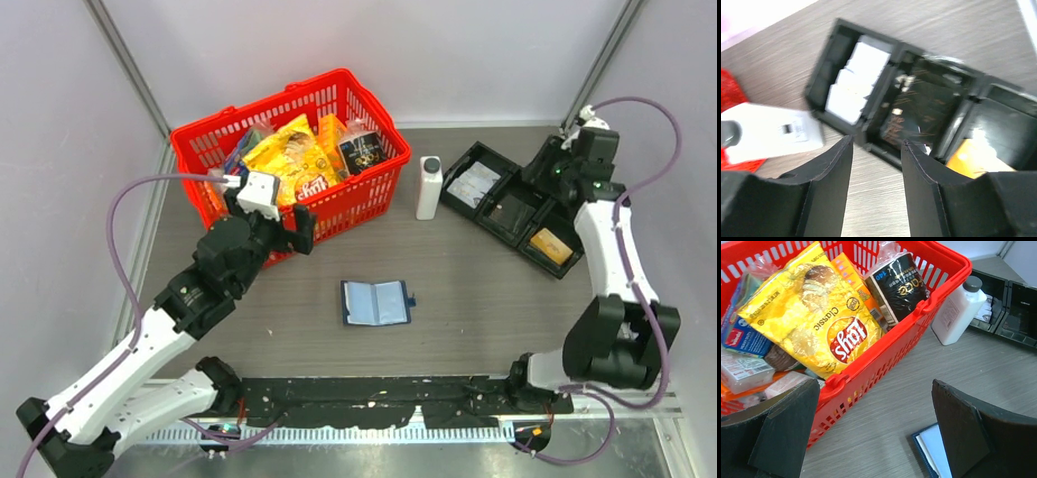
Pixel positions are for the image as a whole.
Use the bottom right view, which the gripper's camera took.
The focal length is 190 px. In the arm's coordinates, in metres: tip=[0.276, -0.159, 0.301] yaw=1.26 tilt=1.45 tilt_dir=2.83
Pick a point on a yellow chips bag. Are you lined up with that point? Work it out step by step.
Yellow chips bag: at (820, 325)
Going straight down, the gripper lands at: (869, 446)
Gap right in the picture: about -0.091 m
Gap up in the picture: about 0.165 m
Picture right, in the arm's axes = (cos(yaw), sin(yaw)) = (cos(1.26), sin(1.26)) = (0.306, 0.952)
Picture up, in the arm's axes = (-sin(yaw), cos(yaw)) = (-0.952, 0.306)
Move = gap right * picture right + gap up * picture up = -0.091 * (0.306, 0.952) + 0.165 * (-0.952, 0.306) = (-0.185, -0.036) m
Target = tip + move = (0.276, -0.159) + (-0.185, -0.036) = (0.091, -0.195) m
Distance to move = sqrt((-0.185)^2 + (-0.036)^2) = 0.188 m
Lined up (within 0.02 m)? 0.188 >= 0.02, so no
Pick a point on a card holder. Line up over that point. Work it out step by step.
Card holder: at (927, 456)
Going straight down, the gripper lands at: (869, 446)
Gap right in the picture: about 0.108 m
Gap up in the picture: about -0.021 m
Picture right, in the arm's axes = (cos(yaw), sin(yaw)) = (cos(1.26), sin(1.26)) = (0.306, 0.952)
Picture up, in the arm's axes = (-sin(yaw), cos(yaw)) = (-0.952, 0.306)
Move = gap right * picture right + gap up * picture up = 0.108 * (0.306, 0.952) + (-0.021) * (-0.952, 0.306) = (0.053, 0.096) m
Target = tip + move = (0.276, -0.159) + (0.053, 0.096) = (0.329, -0.063) m
Distance to move = sqrt(0.053^2 + 0.096^2) = 0.110 m
Lined up already (within 0.02 m)? 0.110 >= 0.02, so no
